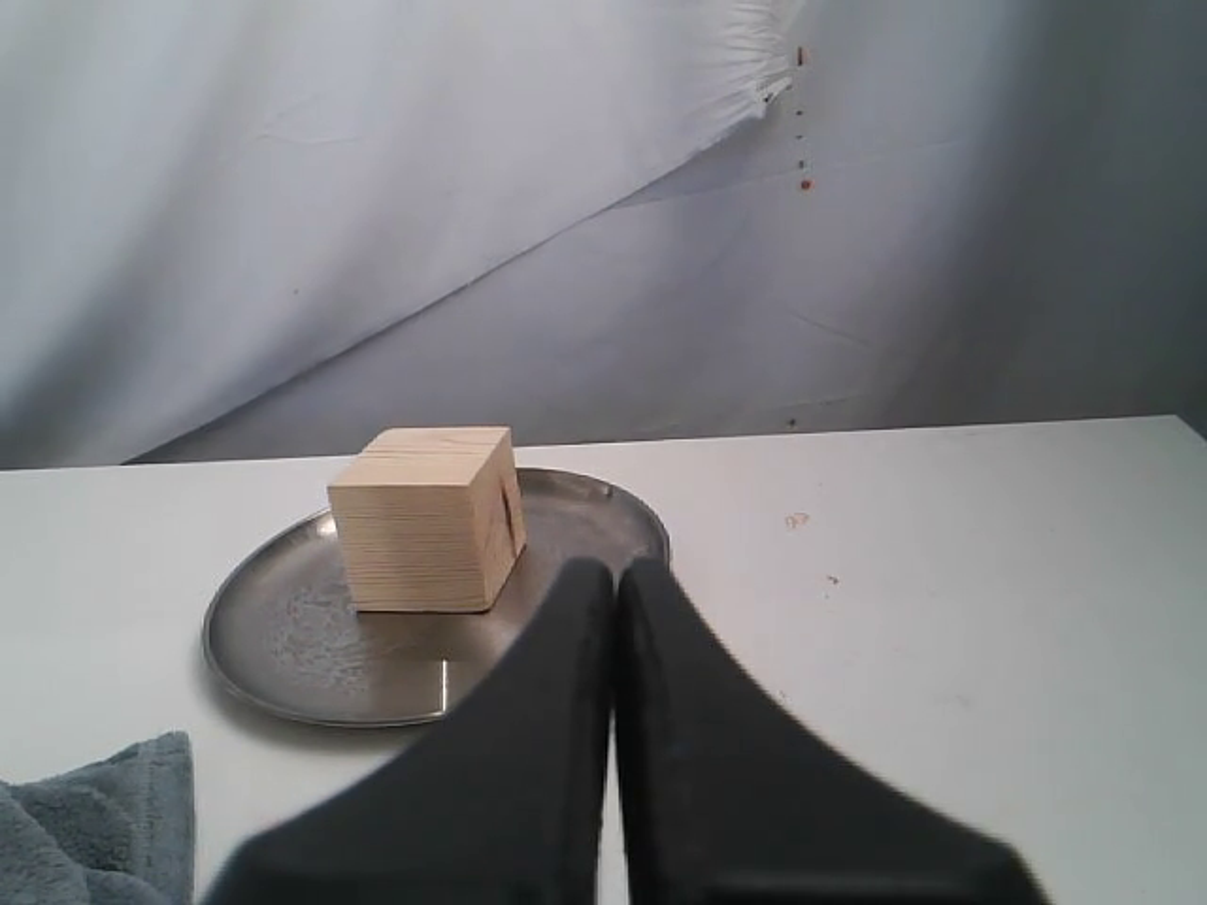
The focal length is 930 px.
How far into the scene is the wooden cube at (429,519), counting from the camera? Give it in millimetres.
Close to 491mm.

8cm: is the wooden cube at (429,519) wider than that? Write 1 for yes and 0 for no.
1

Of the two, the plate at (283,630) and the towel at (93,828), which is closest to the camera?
The towel, by the look of it.

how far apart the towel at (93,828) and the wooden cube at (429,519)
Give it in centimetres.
Close to 20.5cm.

